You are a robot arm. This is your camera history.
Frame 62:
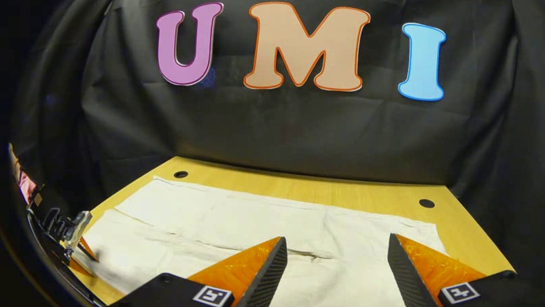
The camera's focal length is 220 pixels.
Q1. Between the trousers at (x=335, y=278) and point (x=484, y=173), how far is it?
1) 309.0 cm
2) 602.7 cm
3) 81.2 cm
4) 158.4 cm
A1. 3

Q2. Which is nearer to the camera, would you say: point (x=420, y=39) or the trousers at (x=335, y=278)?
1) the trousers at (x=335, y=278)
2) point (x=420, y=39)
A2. 1

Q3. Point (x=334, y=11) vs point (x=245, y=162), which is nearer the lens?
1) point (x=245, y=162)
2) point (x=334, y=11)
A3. 2

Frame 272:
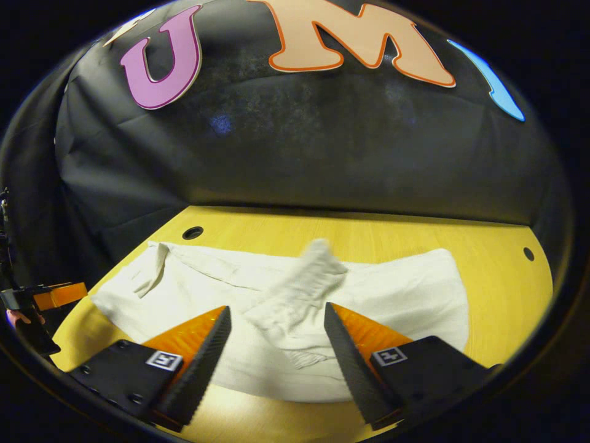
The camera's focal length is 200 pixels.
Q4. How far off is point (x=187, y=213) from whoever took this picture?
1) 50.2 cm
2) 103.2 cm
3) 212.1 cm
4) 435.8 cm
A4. 1

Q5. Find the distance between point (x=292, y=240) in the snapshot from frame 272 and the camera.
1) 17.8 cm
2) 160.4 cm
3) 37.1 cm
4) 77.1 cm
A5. 3

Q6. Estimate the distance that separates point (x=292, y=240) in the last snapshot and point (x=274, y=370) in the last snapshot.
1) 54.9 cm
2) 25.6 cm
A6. 2

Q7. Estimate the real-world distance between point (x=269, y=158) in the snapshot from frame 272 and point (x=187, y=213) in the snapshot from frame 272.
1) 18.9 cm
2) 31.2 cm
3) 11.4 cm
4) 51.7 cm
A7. 2

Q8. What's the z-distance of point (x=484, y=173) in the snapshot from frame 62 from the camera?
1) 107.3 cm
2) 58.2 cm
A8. 2

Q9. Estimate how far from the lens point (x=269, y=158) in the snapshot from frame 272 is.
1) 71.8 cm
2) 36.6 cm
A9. 2

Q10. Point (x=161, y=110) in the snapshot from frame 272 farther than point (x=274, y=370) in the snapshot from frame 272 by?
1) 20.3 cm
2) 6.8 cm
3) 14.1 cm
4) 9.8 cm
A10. 3

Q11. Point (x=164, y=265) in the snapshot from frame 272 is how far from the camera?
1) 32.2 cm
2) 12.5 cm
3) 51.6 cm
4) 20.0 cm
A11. 1

